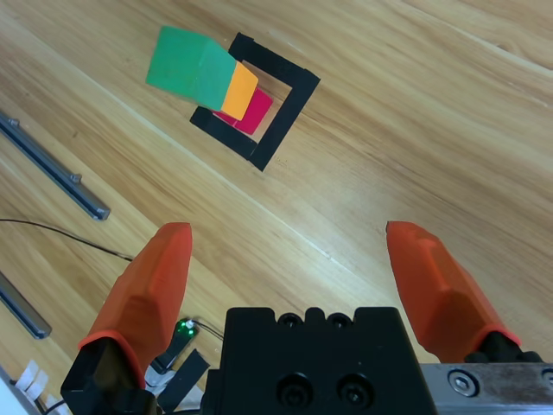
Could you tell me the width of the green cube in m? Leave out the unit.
0.056

